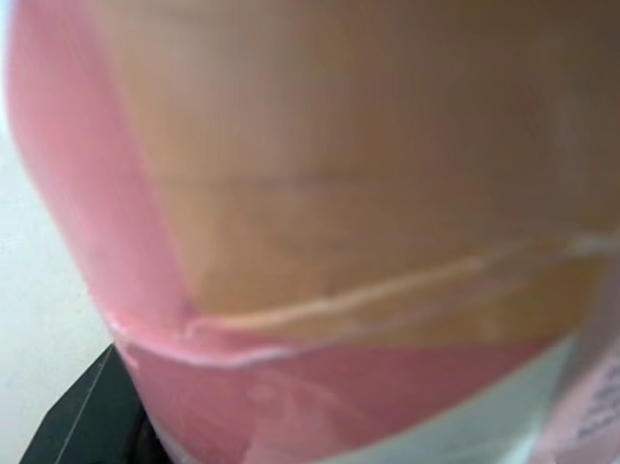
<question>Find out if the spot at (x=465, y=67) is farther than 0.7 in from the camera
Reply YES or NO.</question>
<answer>YES</answer>
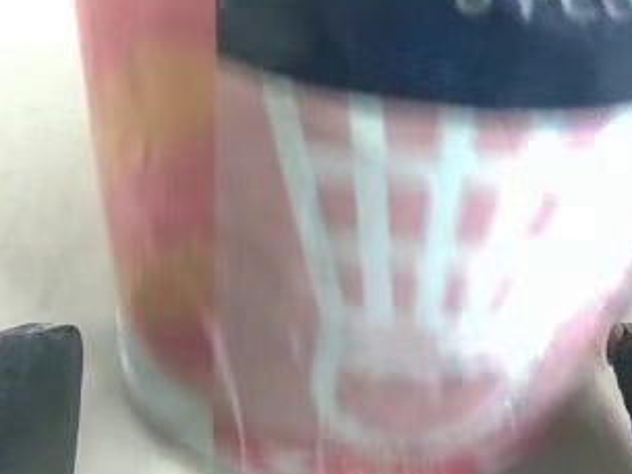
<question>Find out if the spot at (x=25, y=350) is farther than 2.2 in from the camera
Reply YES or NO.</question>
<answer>YES</answer>
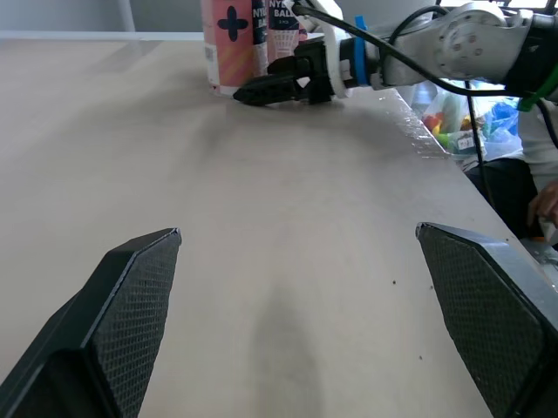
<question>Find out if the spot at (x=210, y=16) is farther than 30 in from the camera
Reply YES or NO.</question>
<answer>NO</answer>
